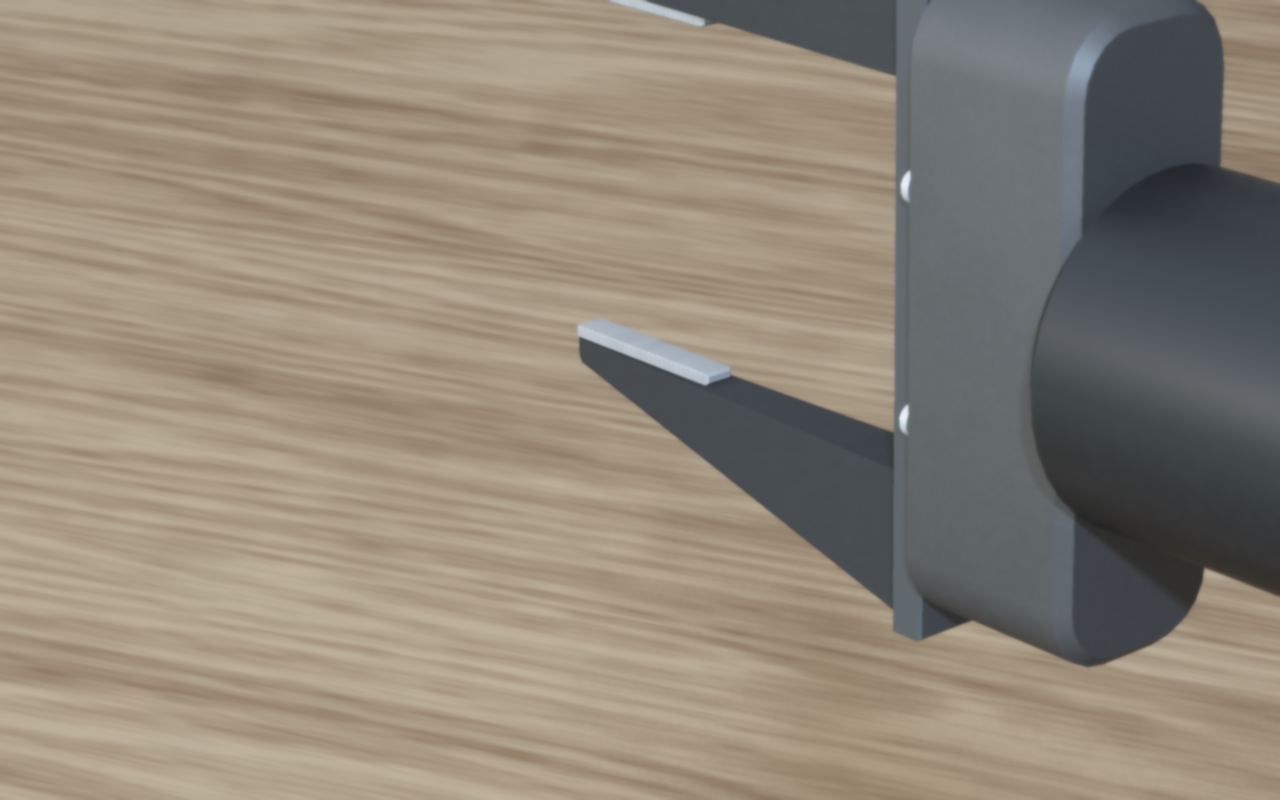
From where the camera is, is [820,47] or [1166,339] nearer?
[1166,339]

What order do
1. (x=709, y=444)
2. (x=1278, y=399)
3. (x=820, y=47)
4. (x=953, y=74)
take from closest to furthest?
(x=1278, y=399) < (x=953, y=74) < (x=820, y=47) < (x=709, y=444)

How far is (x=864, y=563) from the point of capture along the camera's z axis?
540 mm

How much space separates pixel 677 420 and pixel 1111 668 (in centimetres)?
118.5

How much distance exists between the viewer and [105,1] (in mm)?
2193

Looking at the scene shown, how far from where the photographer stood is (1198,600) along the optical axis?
1.752m

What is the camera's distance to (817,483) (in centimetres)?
54.4

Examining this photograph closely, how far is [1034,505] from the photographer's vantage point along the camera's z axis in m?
0.493

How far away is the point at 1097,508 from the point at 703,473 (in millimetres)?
1375

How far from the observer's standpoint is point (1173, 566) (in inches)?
19.96

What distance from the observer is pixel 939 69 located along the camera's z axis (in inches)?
19.19

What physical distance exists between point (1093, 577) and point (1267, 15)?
5.274 ft

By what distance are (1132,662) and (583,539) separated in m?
0.283

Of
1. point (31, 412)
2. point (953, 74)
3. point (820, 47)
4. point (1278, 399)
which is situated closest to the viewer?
point (1278, 399)

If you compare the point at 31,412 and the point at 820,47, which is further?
the point at 31,412

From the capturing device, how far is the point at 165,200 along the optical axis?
205.4cm

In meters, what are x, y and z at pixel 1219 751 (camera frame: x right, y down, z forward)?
(0.265, 0.161, 1.685)

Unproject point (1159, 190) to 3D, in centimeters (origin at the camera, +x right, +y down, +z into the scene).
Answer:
(6.7, -2.7, 47.4)

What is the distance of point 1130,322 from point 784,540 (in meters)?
1.353

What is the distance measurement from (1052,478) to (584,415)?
55.69 inches

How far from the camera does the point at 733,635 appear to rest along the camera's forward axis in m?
1.770

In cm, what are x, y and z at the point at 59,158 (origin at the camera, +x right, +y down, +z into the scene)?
(-33.0, -13.7, 209.1)

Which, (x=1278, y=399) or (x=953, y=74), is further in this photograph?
(x=953, y=74)
